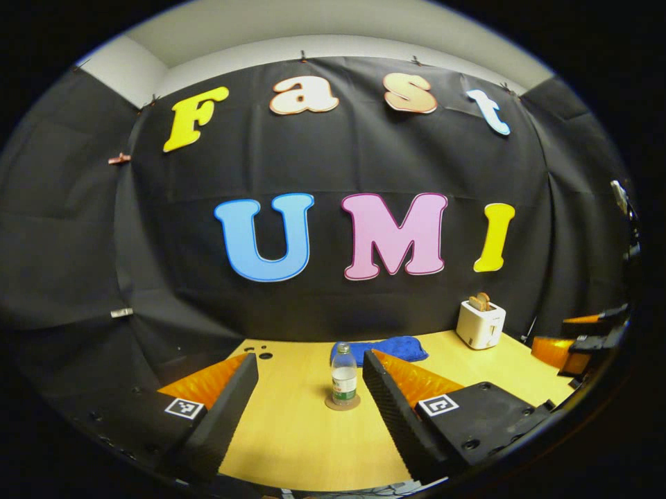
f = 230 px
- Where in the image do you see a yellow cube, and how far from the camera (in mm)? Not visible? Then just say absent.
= absent
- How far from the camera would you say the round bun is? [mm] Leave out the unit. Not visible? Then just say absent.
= absent
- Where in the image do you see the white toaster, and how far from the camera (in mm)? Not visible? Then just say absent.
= [479, 322], 637 millimeters
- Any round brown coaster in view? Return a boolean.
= True
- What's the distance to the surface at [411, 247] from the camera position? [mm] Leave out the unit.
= 716
